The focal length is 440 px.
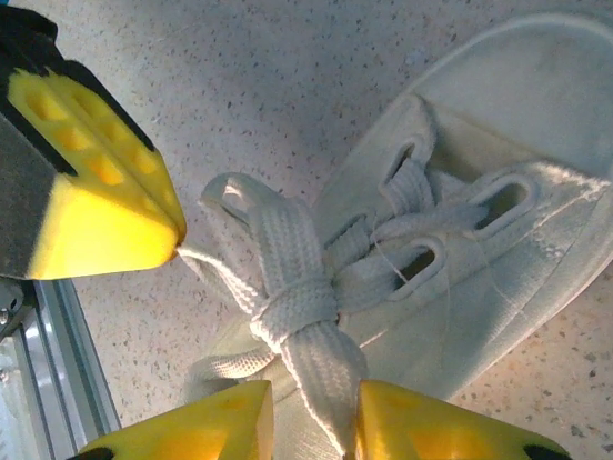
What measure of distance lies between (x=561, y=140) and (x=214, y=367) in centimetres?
12.0

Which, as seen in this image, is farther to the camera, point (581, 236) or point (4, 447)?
point (4, 447)

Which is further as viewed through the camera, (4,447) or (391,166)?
(4,447)

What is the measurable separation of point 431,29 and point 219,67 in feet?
0.457

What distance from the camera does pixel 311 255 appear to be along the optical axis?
12.4 cm

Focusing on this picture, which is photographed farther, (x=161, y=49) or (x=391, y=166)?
(x=161, y=49)

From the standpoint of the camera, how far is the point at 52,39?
0.563ft

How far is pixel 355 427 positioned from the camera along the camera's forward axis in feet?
0.341

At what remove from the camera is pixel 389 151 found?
0.156 m

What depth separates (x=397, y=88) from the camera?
0.210m

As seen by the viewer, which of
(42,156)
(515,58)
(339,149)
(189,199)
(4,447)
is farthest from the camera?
(4,447)

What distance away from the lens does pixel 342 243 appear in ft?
0.440

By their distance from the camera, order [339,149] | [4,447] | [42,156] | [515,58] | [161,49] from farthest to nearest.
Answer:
[4,447] > [161,49] > [339,149] > [515,58] > [42,156]

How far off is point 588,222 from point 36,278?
15.6cm

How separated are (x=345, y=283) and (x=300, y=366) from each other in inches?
1.14

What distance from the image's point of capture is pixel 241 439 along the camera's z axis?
0.065 meters

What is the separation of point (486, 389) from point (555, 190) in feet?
0.286

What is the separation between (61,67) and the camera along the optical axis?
141 millimetres

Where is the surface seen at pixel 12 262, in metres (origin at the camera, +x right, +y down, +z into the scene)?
(-0.081, 0.009, 0.118)

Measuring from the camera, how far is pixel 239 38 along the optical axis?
0.276m

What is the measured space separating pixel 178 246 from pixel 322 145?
0.376ft

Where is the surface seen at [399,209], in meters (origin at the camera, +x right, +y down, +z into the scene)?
(0.029, -0.006, 0.135)

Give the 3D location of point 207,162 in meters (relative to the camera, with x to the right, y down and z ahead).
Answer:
(-0.063, -0.042, 0.275)
